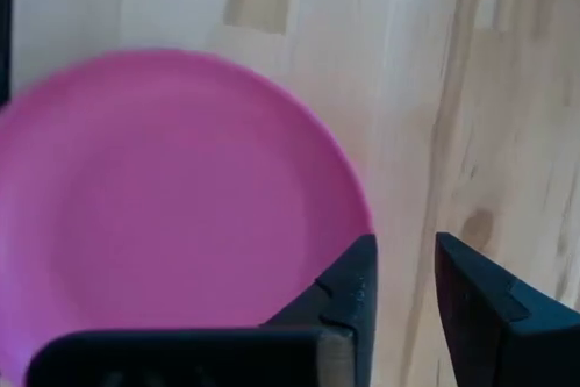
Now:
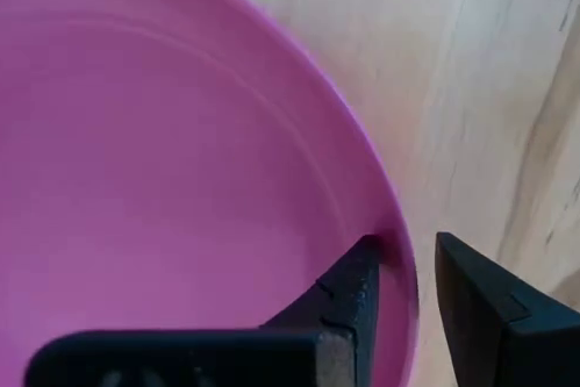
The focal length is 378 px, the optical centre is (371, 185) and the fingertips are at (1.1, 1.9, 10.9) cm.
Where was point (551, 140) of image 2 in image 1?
[446, 136]
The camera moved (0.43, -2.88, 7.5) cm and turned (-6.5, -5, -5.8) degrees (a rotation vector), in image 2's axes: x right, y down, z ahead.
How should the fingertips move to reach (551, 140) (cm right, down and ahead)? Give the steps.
In image 1: (446, 136)
Lens distortion: small
Without the rotation = (446, 136) rotated by (6.5, 5, 5.8) degrees = (490, 100)
Disparity in x = 490 - 551 = -61 px
Pixels from centre = 490 - 371 = 119 px
Depth = (focal length · move right - pixels from centre · move ahead) / disparity = (378 · 0.43 - 119 · 7.5) / (-61) = (162.54 - 892.5) / (-61) = -729.96 / (-61) = 12.0 cm
Right of the camera = (x - centre x) · depth / focal length = (551 - 371) · 12.0 / 378 = 5.7 cm
Down from the camera = (y - centre y) · depth / focal length = (140 - 185) · 12.0 / 378 = -1.4 cm
Offset = (right, down, depth) - fingertips = (5.7, -1.4, 12.0) - (1.1, 1.9, 10.9) = (4.6, -3.3, 1.1) cm
Is that point where the fingertips would close? no
